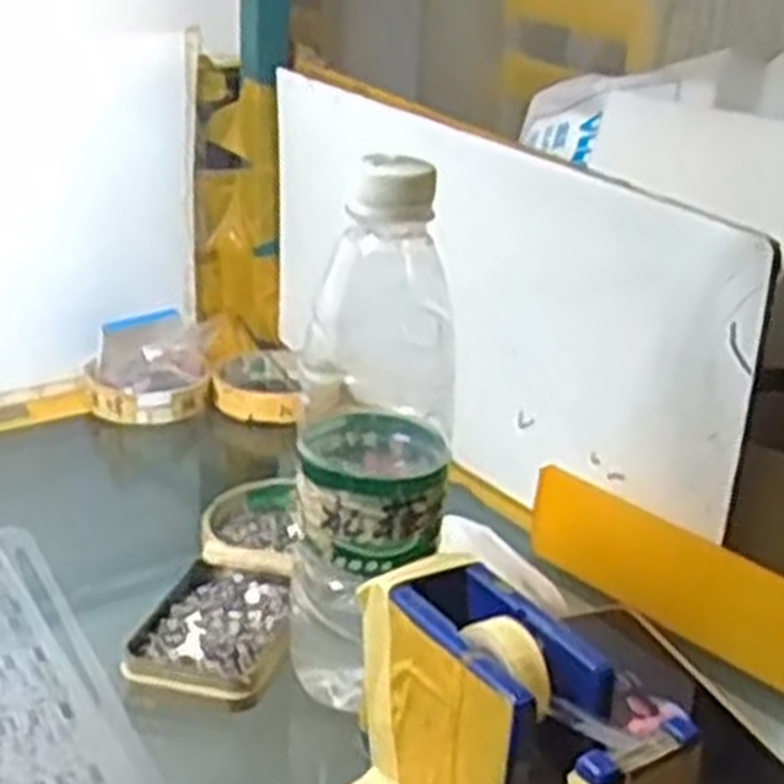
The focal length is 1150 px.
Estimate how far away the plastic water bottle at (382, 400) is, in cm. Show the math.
Edges: (368, 155), (354, 711)
Actual size ≈ 22.4 cm
Apparent size = √((368 - 354)² + (711 - 155)²) = 556 px
Distance = focal length × actual size / apparent size = 1150 × 22.4 / 556 = 46.3 cm
